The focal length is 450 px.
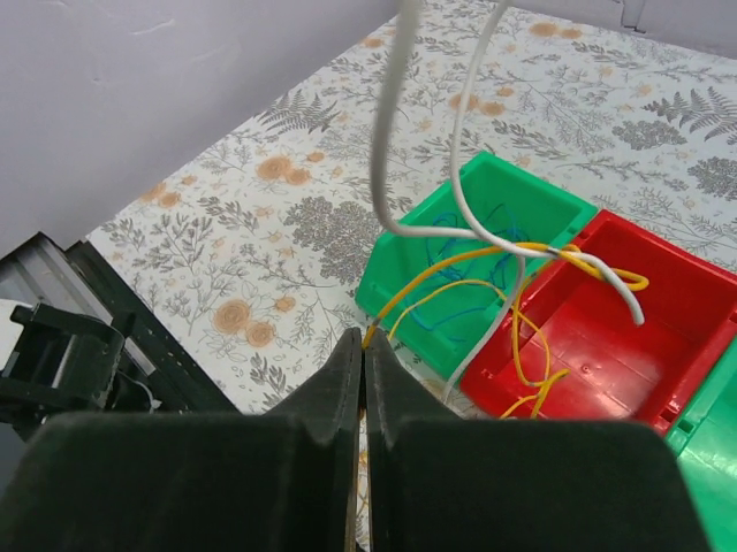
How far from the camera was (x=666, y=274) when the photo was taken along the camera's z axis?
13.45 inches

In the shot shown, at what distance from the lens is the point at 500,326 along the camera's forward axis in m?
0.320

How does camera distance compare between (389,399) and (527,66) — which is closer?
(389,399)

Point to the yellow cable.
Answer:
(425, 275)

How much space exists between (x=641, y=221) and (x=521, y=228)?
0.126m

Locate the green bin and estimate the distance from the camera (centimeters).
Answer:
[401, 262], 41.2 centimeters

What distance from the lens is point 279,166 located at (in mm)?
583

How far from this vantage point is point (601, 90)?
0.565 metres

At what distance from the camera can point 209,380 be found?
1.395ft

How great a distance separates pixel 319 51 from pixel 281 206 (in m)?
0.364

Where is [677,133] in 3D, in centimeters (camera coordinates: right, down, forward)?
(34.7, -16.5, 50.2)

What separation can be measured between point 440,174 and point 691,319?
0.951 feet

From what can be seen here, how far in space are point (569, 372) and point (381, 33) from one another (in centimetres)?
61.8

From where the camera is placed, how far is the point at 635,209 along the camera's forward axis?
45.4 centimetres

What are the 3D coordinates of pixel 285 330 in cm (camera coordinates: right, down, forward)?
(-8.1, 4.8, 43.9)

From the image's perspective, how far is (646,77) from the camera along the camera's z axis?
0.565m

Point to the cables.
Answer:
(507, 247)

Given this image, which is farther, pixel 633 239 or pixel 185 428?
pixel 633 239

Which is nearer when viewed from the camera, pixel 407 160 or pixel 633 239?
pixel 633 239

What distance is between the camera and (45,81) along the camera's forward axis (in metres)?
0.501
